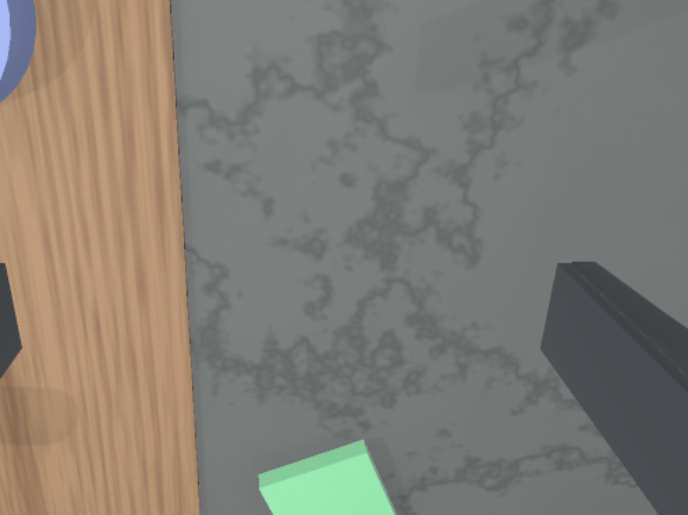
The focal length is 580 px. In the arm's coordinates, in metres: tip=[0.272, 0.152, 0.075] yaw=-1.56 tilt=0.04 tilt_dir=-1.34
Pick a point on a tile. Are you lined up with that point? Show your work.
Tile: pixel (330, 501)
Going straight down, the gripper lands at: (268, 161)
Offset right in the picture ≈ 0.024 m
Offset up in the picture ≈ -0.139 m
Picture right, in the arm's axes = (cos(yaw), sin(yaw)) = (cos(-1.56), sin(-1.56)) = (0.011, -1.000)
Picture up, in the arm's axes = (-sin(yaw), cos(yaw)) = (1.000, 0.011)
Move = offset right * picture right + offset up * picture up = 0.024 * (0.011, -1.000) + (-0.139) * (1.000, 0.011) = (-0.139, -0.026) m
Target = tip + move = (0.272, 0.152) + (-0.139, -0.026) = (0.133, 0.126) m
Distance to move = sqrt((-0.139)^2 + (-0.026)^2) = 0.141 m
Lined up (within 0.02 m)? 0.141 >= 0.02, so no
